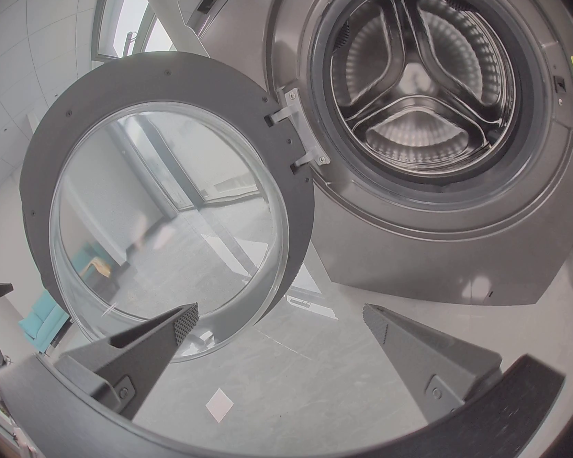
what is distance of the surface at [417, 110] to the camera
13.6 in, roughly.
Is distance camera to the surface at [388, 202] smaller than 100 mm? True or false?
False.
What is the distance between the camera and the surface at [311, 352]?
Looks like 17.0 in.
